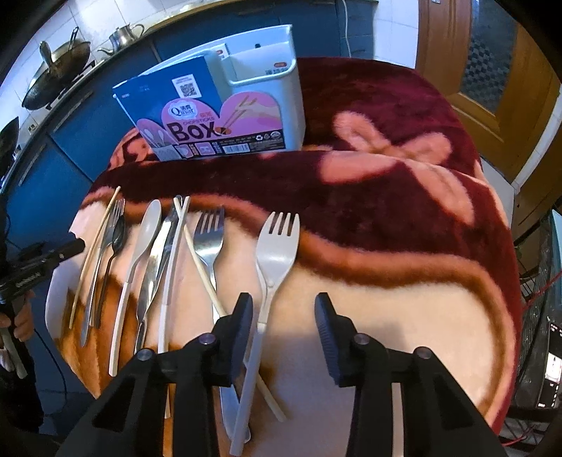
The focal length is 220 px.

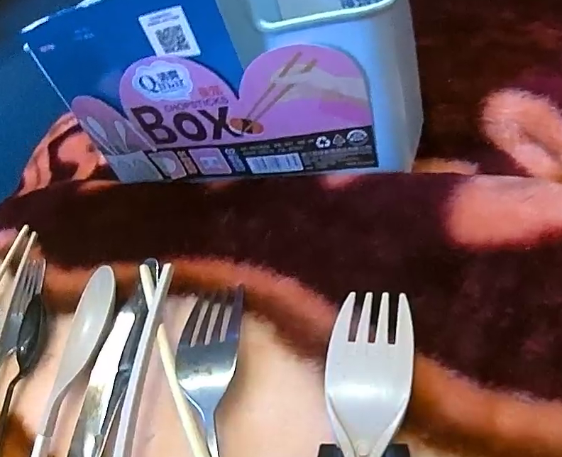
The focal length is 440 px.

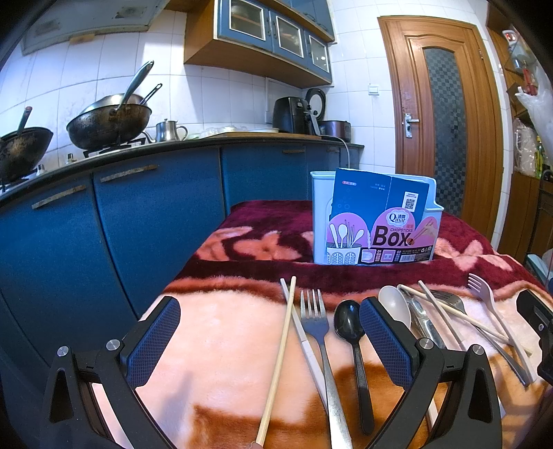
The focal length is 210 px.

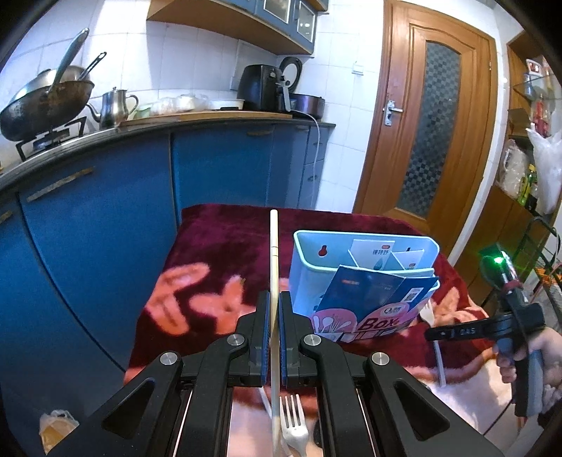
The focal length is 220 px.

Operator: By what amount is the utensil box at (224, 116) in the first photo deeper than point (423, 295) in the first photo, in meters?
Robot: 0.042 m, approximately.
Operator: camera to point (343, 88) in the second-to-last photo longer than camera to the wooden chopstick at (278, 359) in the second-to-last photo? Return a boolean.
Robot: true
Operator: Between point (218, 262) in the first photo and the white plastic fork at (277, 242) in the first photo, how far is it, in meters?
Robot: Straight line: 0.044 m.
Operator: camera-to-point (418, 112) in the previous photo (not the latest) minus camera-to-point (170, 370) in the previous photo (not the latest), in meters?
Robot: Point (418, 112) in the previous photo (not the latest) is farther by 0.883 m.
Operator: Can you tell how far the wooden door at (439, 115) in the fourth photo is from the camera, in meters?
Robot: I'd say 0.908 m.
